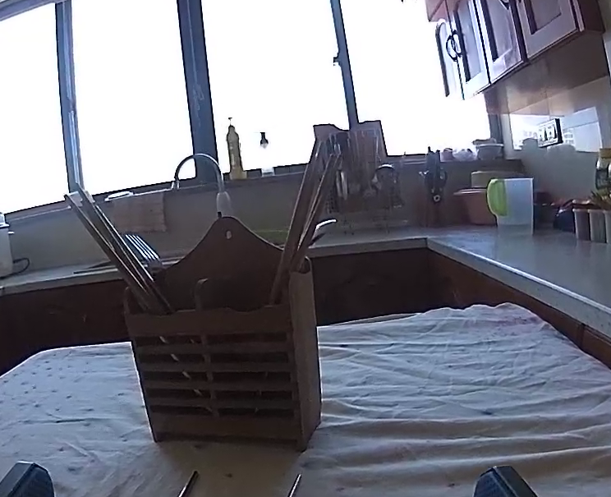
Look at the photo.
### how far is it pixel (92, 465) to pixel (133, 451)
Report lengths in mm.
39 millimetres

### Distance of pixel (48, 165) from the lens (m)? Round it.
The camera is 2.25 metres from pixel (48, 165).

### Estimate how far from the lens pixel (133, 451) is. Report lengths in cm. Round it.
Roughly 39 centimetres.

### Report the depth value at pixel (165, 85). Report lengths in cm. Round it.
223 centimetres from the camera.

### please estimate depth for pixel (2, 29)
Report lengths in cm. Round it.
Approximately 219 centimetres.

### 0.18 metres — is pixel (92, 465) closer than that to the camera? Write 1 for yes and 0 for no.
0

